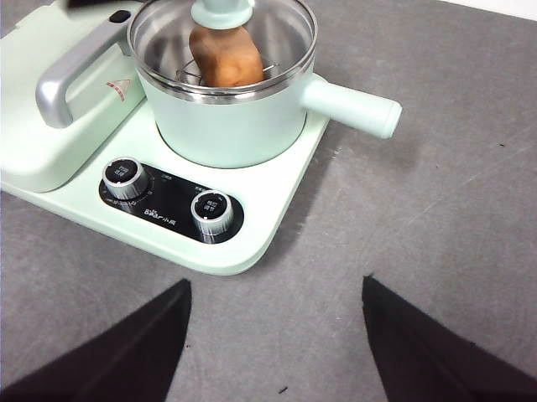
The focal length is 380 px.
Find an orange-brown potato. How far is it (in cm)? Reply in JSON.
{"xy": [226, 54], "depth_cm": 31.6}
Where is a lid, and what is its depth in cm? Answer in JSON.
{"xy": [280, 27], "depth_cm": 35.7}
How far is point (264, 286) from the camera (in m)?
0.35
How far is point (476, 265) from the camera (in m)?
0.36
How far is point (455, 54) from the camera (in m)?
0.54
